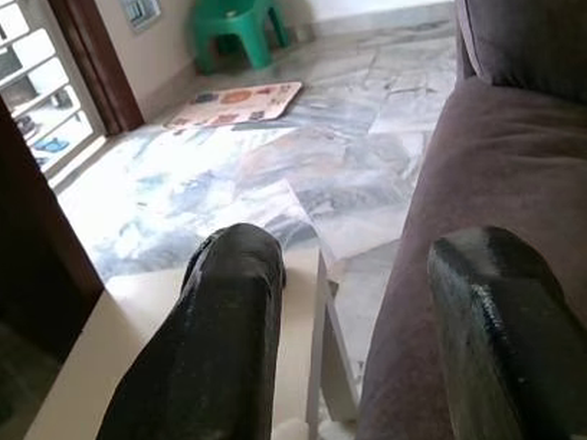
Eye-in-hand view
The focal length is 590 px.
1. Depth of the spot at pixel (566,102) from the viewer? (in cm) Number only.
59.8
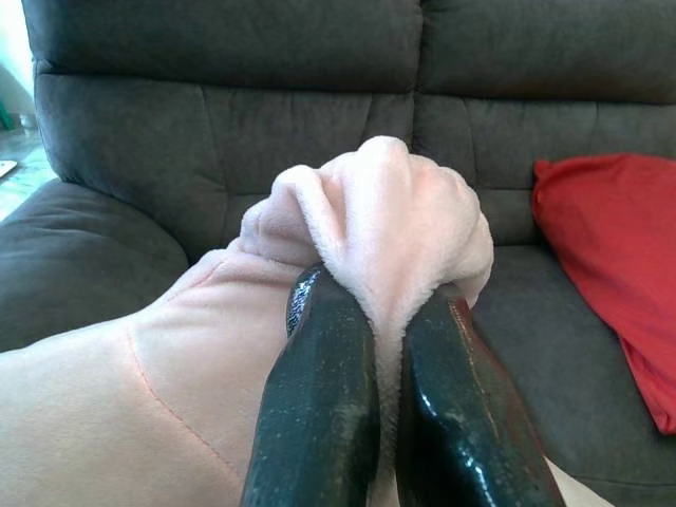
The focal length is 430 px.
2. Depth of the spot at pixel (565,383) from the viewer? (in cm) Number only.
60.7
